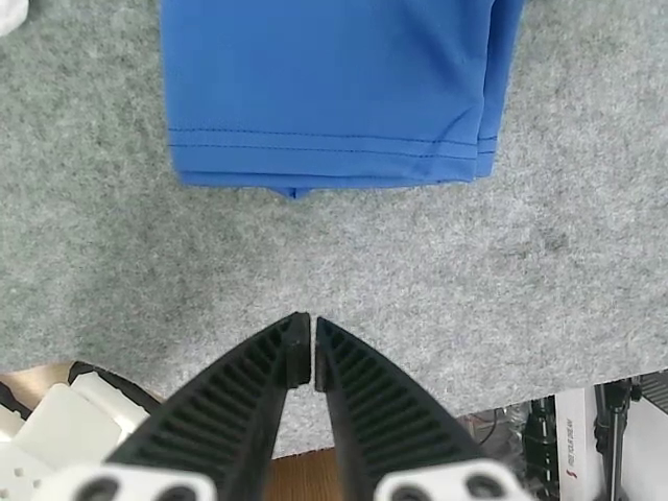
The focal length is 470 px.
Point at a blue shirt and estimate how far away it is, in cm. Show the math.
Location: (334, 85)
Edge pixels: (164, 99), (504, 99)
Apparent size = 504 - 164 = 340 px
Actual size ≈ 15.1 cm
Distance from the camera = focal length · actual size / apparent size = 470 · 15.1 / 340 = 20.9 cm
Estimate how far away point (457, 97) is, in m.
0.208
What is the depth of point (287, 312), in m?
0.257
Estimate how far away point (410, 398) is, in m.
0.096
